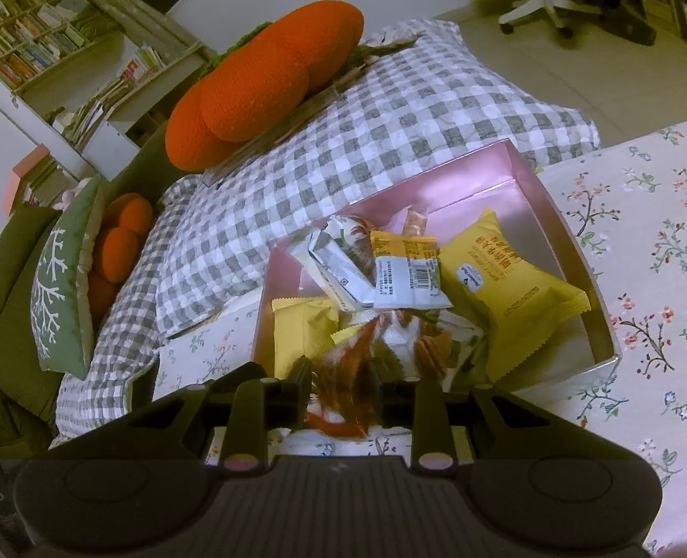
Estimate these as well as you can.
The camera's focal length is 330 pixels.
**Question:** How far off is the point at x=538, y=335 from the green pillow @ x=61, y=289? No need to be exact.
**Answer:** 0.66 m

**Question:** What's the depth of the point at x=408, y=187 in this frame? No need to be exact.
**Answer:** 0.28 m

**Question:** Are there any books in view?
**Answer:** Yes, there are books on the shelves in the background.

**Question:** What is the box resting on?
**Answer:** A white floral-patterned cloth

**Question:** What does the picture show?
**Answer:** A gripper is over a pink box of packaged snacks on a floral cloth, with cushions and bookshelves behind it.

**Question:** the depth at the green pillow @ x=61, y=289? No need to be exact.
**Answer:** 0.42 m

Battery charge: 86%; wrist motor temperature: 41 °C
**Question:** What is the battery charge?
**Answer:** The battery charge is 86%.

